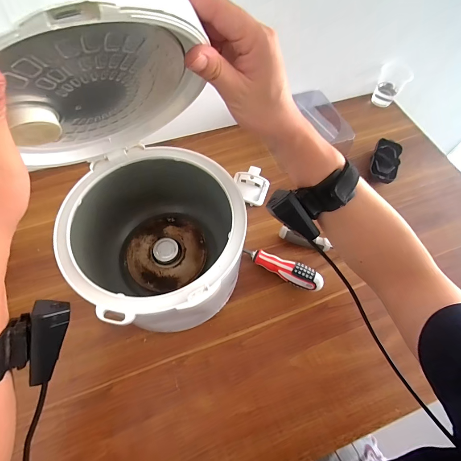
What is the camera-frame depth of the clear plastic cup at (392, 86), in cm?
67.4
